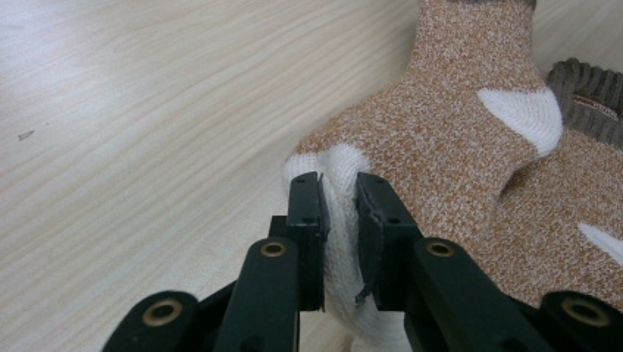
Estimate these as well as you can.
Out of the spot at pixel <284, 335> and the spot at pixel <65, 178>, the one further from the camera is the spot at pixel <65, 178>.
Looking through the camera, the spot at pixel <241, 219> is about 18.2 centimeters away.
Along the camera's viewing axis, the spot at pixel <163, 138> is 20.0 centimeters out.
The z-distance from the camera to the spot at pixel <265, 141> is 21.0 centimeters.
